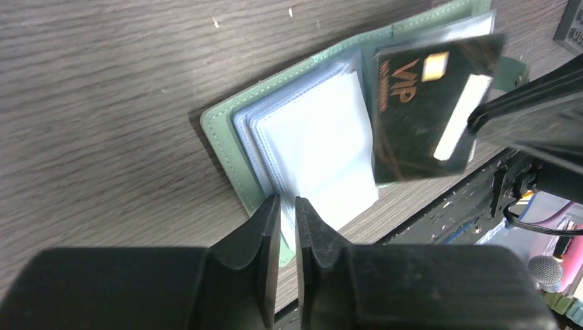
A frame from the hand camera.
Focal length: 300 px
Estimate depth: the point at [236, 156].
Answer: ~133 mm
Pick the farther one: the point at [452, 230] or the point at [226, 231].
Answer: the point at [452, 230]
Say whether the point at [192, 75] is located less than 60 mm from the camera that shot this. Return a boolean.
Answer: false
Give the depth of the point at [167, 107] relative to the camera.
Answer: ~114 mm
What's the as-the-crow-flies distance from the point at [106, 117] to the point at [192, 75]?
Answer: ~34 mm
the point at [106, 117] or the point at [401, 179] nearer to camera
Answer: the point at [106, 117]
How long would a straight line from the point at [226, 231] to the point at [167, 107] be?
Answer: ~68 mm
